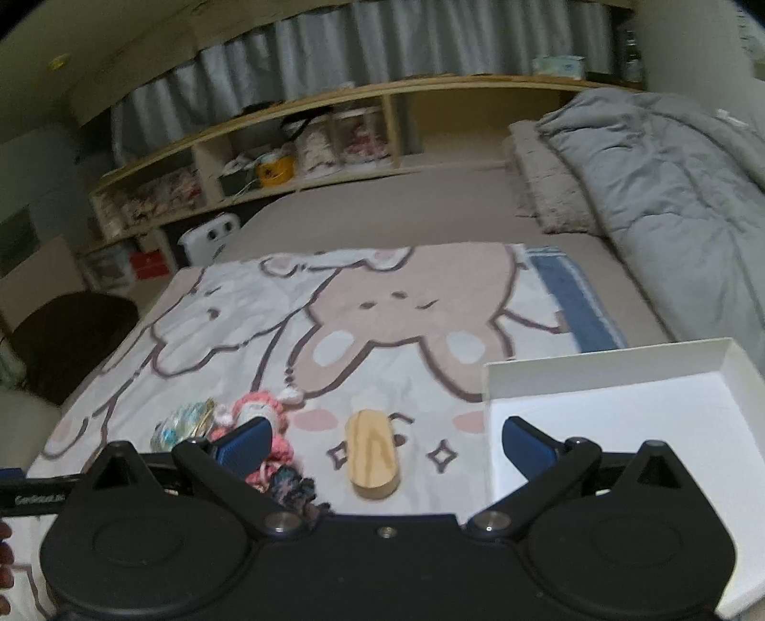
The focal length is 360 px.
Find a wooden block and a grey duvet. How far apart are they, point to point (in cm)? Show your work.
Wooden block: at (373, 454), depth ≈ 31.2 cm
Grey duvet: at (670, 167), depth ≈ 48.3 cm
Difference in the image plane ≈ 71.2 cm
Depth difference = 48.3 − 31.2 = 17.1 cm
Distance = √(difference in the image plane² + depth difference²) = √(71.2² + 17.1²) = 73.2 cm
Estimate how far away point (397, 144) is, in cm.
102.0
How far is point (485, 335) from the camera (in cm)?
43.8
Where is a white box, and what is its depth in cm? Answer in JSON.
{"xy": [622, 382], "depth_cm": 32.3}
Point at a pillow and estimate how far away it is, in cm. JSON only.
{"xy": [545, 177], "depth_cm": 70.5}
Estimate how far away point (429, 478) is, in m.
0.302
